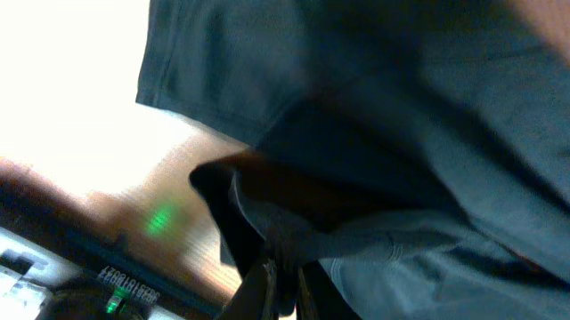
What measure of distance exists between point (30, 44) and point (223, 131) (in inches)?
3.86

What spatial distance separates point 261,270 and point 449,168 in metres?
0.139

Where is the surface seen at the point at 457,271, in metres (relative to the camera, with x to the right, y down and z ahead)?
(0.125, 0.082, 0.211)

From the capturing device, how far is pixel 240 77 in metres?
0.146

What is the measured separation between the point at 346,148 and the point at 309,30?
0.215 ft

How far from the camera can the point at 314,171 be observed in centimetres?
17.0

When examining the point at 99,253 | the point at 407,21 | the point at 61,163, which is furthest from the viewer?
the point at 99,253

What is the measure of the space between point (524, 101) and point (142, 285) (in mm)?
268

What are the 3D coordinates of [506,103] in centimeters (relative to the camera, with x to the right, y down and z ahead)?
(11.5, -3.0, 15.0)

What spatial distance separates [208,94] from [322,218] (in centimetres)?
9.3

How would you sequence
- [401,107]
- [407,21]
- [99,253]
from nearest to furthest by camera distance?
[407,21], [401,107], [99,253]

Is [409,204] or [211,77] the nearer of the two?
[211,77]

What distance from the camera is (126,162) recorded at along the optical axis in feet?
0.568

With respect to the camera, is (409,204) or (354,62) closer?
(354,62)

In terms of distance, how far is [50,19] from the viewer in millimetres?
130

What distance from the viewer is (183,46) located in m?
0.136

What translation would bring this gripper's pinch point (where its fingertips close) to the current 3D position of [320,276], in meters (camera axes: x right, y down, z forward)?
(0.009, -0.005, -0.025)

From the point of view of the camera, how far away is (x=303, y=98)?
15.2 cm

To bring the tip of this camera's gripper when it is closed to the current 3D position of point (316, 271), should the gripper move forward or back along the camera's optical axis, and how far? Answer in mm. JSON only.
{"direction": "back", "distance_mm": 22}

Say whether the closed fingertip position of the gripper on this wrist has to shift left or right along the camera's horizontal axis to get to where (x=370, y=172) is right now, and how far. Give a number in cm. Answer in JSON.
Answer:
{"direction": "right", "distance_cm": 5.0}

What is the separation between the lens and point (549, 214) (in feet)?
0.578

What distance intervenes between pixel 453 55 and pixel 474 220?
110mm

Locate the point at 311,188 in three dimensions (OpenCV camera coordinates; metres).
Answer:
(0.014, 0.017, 0.172)

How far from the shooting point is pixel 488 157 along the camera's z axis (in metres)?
0.163

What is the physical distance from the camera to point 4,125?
16.1 centimetres

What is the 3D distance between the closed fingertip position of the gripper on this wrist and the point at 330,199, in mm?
83

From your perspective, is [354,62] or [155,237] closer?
[354,62]
